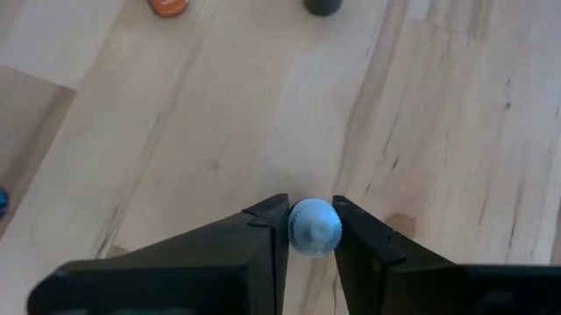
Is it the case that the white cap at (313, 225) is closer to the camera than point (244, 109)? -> yep
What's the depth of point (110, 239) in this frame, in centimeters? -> It's 11.8 centimeters away.
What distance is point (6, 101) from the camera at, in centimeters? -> Approximately 12.8 centimeters.
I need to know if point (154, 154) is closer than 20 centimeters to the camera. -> yep
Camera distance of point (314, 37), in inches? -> Depth: 5.4 inches.
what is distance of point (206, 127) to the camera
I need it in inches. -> The camera is 5.0 inches from point (206, 127).
